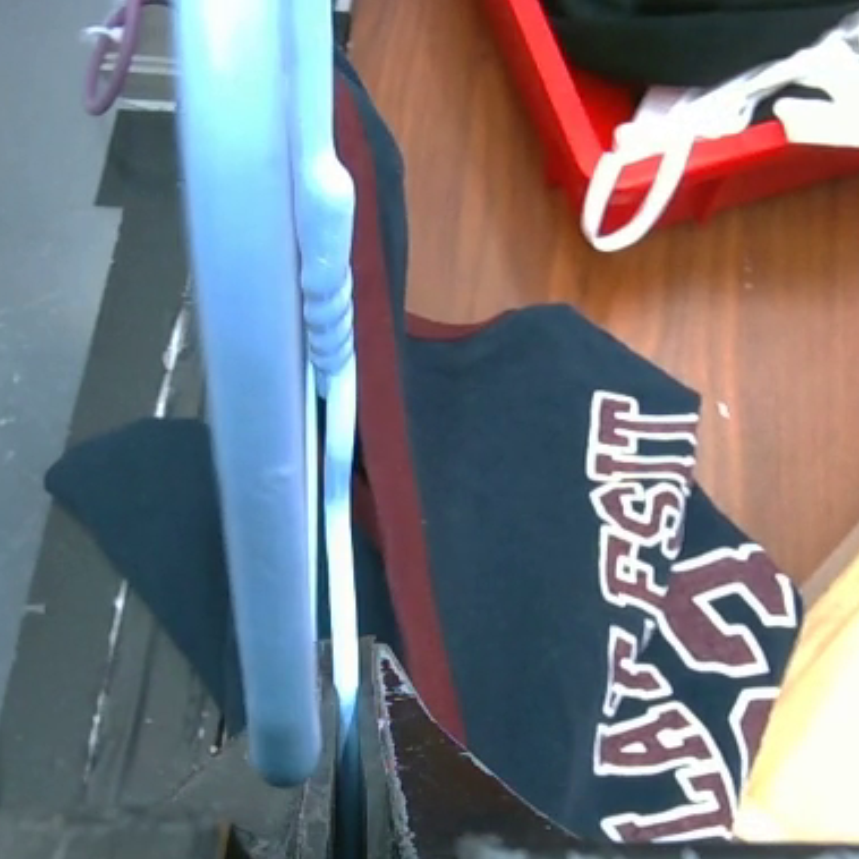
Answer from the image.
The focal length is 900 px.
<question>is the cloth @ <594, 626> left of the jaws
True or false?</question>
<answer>False.</answer>
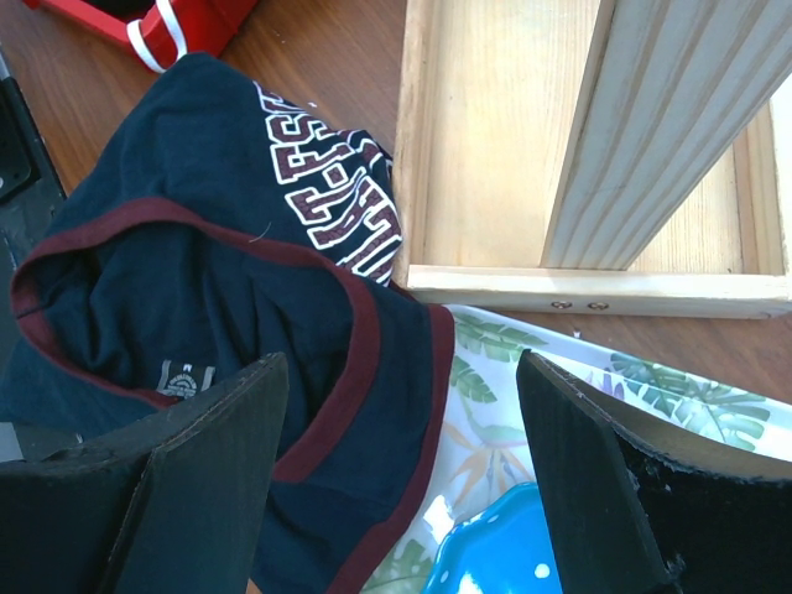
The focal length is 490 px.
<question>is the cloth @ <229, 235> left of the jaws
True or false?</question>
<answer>True.</answer>
